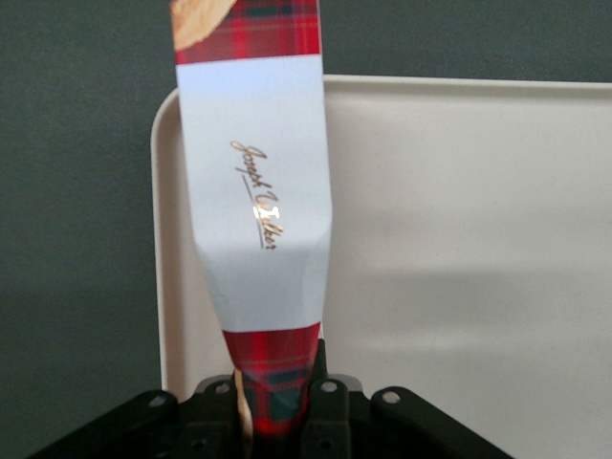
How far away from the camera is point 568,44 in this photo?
0.668 ft

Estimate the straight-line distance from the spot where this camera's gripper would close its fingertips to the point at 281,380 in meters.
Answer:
0.057

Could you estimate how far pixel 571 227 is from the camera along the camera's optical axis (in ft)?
0.698

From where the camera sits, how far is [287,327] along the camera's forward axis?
105mm

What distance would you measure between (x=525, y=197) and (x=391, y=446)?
16.6cm

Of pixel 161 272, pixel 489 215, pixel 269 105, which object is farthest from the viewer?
pixel 489 215

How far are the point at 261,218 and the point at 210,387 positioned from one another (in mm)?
58

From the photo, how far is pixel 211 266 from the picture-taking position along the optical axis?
0.105 meters

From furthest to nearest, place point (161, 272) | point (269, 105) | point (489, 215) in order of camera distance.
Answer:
point (489, 215), point (161, 272), point (269, 105)

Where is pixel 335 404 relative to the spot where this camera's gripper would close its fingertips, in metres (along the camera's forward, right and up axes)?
(-0.056, 0.020, 0.003)

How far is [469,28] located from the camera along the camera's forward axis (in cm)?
19.8

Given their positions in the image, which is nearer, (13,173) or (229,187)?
(229,187)

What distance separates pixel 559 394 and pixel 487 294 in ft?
0.264

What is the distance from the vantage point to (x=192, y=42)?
0.324ft

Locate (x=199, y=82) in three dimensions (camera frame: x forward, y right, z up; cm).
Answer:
(10.0, -3.0, 4.1)

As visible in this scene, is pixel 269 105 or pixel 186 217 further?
pixel 186 217

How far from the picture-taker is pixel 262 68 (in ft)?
0.327

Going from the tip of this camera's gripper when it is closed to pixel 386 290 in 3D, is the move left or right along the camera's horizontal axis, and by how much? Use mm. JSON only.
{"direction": "right", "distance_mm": 55}

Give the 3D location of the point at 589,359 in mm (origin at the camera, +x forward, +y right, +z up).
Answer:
(222, 169, -75)

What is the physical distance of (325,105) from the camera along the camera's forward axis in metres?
0.193

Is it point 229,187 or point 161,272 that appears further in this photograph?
point 161,272

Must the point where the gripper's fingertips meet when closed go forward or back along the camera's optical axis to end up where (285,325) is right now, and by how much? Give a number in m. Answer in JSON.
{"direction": "back", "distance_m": 0.058}

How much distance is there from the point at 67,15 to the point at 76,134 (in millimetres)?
56

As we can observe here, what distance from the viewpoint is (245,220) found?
0.339 ft

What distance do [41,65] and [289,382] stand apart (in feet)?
0.630

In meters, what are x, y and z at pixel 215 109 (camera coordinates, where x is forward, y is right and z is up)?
(0.101, -0.025, 0.034)

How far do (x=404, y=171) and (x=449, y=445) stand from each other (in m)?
0.142
